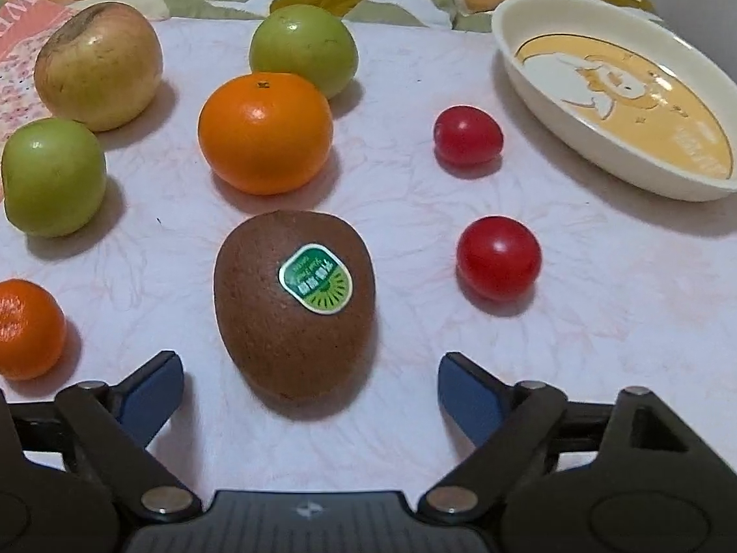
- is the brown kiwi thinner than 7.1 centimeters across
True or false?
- true
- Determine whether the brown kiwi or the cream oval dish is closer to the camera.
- the brown kiwi
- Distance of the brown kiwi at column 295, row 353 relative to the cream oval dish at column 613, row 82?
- roughly 28.0 centimeters
